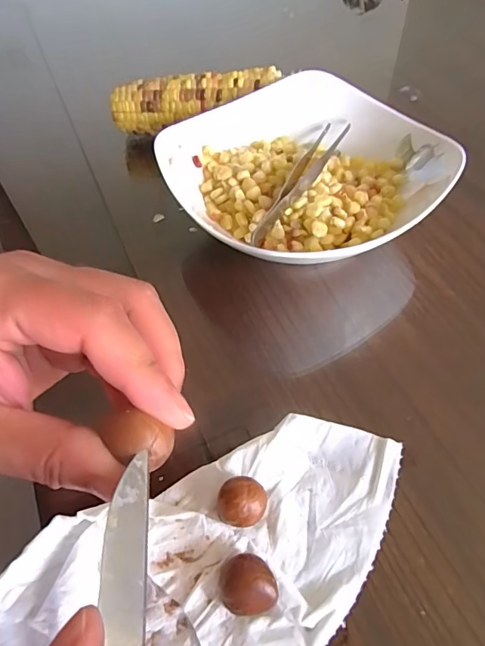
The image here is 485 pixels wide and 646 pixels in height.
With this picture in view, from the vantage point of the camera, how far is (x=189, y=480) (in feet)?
0.79

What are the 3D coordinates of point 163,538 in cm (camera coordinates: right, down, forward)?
(-3.8, 10.3, 22.2)

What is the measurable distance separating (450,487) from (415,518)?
26 millimetres

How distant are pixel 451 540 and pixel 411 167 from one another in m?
0.24

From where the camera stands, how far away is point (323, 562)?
0.714ft

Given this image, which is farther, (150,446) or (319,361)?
(319,361)

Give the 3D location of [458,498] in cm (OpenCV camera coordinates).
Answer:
(11.1, 9.0, 23.8)

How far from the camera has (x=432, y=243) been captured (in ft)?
1.10

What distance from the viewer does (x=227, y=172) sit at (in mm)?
329

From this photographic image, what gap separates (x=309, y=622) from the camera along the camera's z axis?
202mm

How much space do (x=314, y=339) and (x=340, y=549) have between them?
125mm

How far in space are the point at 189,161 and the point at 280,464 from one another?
223mm

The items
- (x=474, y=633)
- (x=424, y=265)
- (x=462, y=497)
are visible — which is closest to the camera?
(x=474, y=633)

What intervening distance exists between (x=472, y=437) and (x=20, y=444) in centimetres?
22.6

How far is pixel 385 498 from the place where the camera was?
22.9 cm

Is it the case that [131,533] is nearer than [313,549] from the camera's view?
Yes

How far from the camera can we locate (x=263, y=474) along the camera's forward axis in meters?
0.24

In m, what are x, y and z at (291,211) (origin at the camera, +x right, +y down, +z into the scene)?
(0.032, -0.073, 0.304)

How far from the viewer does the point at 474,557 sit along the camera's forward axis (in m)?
0.22

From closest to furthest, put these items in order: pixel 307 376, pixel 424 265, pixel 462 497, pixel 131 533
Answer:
1. pixel 131 533
2. pixel 462 497
3. pixel 307 376
4. pixel 424 265

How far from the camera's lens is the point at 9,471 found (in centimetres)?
15.5

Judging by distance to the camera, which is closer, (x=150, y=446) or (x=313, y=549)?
(x=150, y=446)

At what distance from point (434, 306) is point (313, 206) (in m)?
0.10
